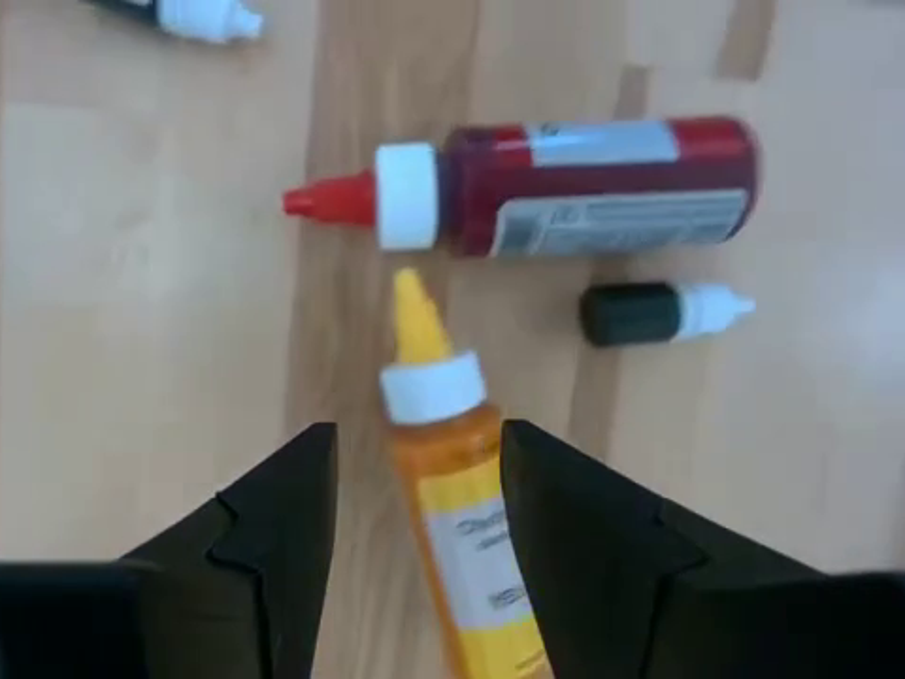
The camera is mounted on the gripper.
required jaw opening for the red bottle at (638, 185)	0.03m
